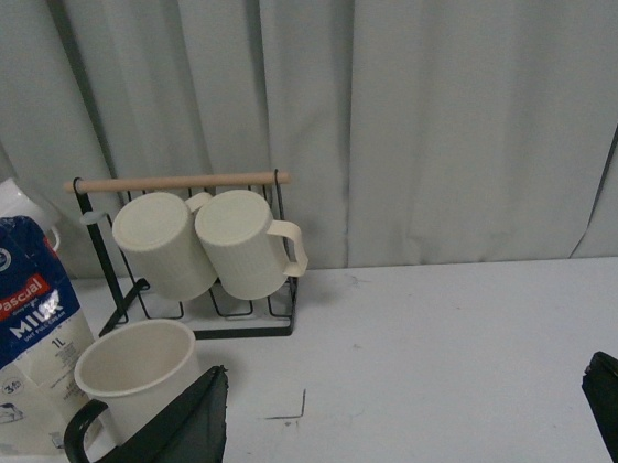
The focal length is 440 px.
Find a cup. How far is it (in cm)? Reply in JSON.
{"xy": [152, 228], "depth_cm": 42.1}
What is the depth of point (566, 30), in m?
0.460
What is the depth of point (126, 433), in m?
0.352
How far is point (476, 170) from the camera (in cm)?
55.0
